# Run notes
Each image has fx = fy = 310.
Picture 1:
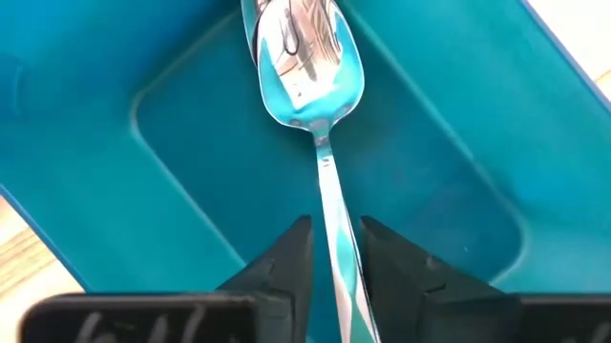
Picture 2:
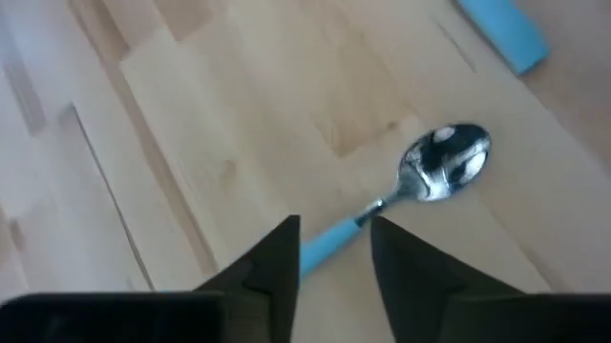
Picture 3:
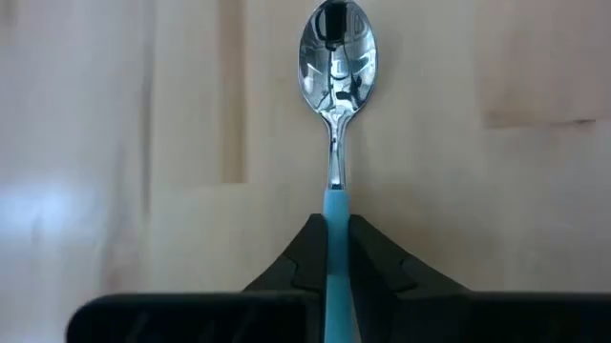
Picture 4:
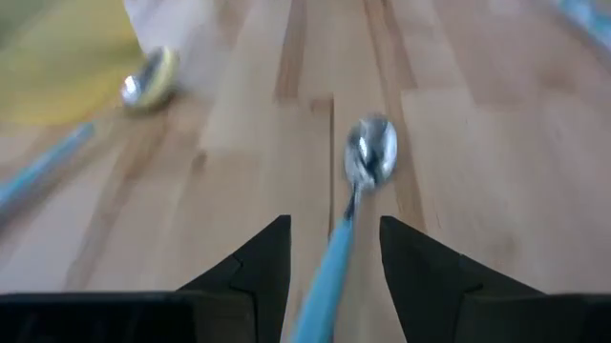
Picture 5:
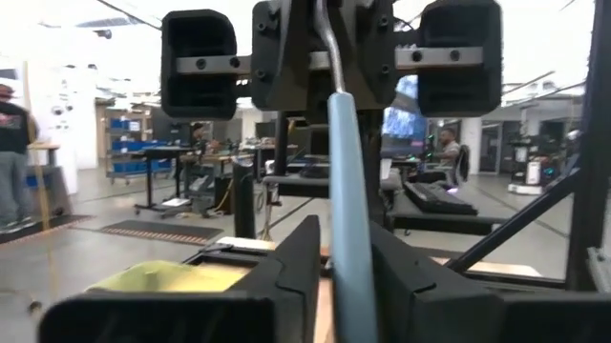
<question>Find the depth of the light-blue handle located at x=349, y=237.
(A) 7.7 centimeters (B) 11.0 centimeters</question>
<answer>(A)</answer>
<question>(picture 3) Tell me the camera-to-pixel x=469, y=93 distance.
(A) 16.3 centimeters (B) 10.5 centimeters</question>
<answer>(B)</answer>
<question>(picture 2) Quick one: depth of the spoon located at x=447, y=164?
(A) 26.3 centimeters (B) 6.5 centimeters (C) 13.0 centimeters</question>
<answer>(C)</answer>
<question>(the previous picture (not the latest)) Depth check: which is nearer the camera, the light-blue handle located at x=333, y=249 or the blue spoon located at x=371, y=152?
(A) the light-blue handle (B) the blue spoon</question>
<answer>(A)</answer>
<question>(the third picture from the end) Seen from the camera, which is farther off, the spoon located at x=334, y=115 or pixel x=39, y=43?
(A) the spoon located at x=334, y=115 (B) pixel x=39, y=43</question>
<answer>(B)</answer>
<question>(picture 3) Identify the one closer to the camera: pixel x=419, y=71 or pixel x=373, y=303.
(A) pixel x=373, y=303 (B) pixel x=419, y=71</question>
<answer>(A)</answer>
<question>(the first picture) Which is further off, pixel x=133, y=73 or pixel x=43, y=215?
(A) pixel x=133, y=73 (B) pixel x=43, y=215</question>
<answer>(A)</answer>
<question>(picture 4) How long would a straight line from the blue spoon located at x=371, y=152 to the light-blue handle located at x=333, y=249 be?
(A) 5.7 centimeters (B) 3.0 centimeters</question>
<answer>(A)</answer>
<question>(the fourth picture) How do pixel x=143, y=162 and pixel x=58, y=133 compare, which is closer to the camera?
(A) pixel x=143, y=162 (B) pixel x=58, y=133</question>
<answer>(A)</answer>
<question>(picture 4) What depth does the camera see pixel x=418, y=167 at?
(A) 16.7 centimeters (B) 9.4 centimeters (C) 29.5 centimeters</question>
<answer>(A)</answer>
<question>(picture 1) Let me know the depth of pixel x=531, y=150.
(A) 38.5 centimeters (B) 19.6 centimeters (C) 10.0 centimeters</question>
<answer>(C)</answer>
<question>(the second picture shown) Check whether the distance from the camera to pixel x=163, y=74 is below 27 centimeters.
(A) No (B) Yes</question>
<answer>(B)</answer>
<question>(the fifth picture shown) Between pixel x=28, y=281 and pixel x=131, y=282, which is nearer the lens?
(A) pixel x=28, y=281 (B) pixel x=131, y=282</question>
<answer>(B)</answer>
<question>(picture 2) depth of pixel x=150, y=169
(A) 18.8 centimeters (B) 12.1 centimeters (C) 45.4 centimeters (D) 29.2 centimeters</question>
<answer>(A)</answer>
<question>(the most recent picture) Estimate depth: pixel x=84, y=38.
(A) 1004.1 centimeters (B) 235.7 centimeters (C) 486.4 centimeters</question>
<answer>(C)</answer>
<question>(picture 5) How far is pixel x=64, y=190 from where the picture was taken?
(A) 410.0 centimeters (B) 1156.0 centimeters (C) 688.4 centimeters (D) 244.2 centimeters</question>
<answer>(A)</answer>
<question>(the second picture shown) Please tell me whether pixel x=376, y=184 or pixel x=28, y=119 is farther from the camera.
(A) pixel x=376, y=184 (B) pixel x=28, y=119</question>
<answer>(B)</answer>
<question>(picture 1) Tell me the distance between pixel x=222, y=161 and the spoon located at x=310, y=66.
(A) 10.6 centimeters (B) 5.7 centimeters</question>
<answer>(B)</answer>
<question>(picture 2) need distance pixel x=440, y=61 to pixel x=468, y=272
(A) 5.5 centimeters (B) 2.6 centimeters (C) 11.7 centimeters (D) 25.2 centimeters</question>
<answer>(C)</answer>
